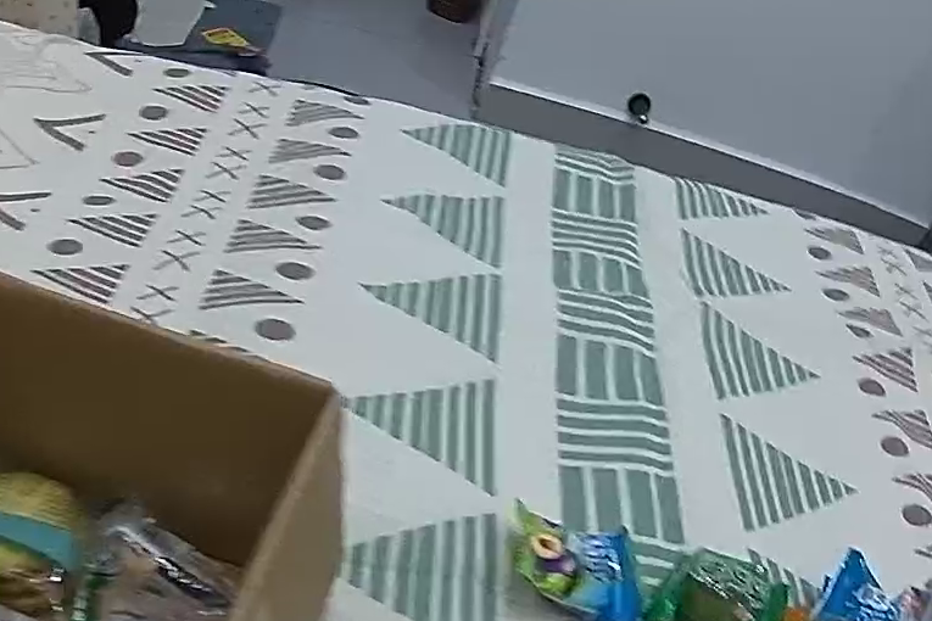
Which side of the small green-and-blue packet at (578, 575) needs a block so the blue packet at (864, 597) can't slide sideways into it, right or left, from the camera's view? right
Which half of the photo should I crop off to remove the blue packet at (864, 597), right or left? right
If the arm adds an item to the left end of the row formed by the small green-and-blue packet at (578, 575) and the green packet at (724, 603), which one does it go next to, the small green-and-blue packet at (578, 575) or the green packet at (724, 603)? the small green-and-blue packet
To slide the green packet at (724, 603) toward the centre of the photo, which side of it should I push, right or left? right
